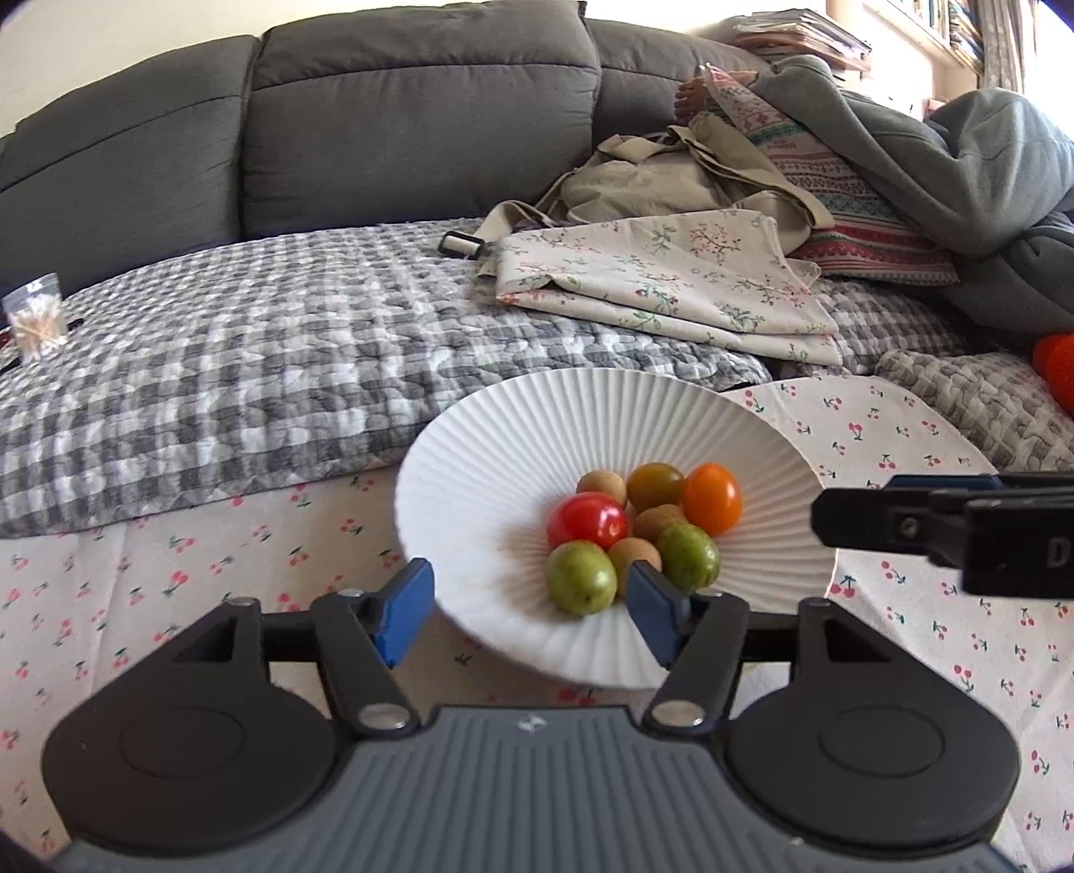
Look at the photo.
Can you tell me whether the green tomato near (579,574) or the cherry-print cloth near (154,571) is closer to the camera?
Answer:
green tomato
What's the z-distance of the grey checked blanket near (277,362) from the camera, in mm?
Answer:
294
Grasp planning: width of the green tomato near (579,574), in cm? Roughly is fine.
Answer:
3
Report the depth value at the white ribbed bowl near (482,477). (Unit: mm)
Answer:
260
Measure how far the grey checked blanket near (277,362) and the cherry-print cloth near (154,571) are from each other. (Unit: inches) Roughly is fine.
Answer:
6
